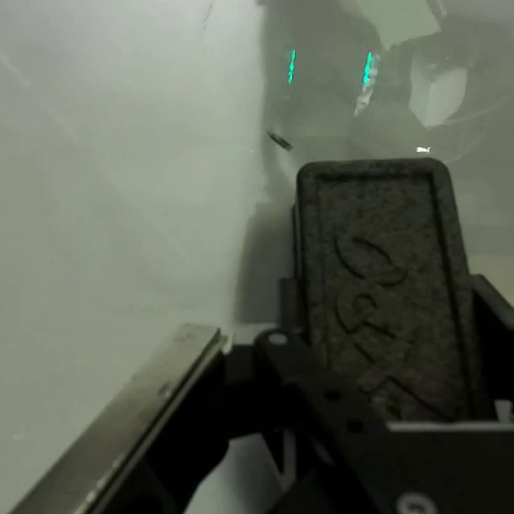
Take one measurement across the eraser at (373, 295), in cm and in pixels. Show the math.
Physical size ~ 5.1 cm
Opposite edges: (298, 309), (470, 278)
Apparent size = sqrt((470 - 298)**2 + (309 - 278)**2) = 175 px
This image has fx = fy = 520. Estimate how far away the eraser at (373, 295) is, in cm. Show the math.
Distance from the camera = focal length * physical size / apparent size = 520 * 5.1 / 175 = 15.2 cm
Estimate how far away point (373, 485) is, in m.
0.072
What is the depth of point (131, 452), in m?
0.086
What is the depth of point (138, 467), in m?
0.084
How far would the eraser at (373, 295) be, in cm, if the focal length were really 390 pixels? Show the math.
Distance from the camera = focal length * physical size / apparent size = 390 * 5.1 / 175 = 11.4 cm
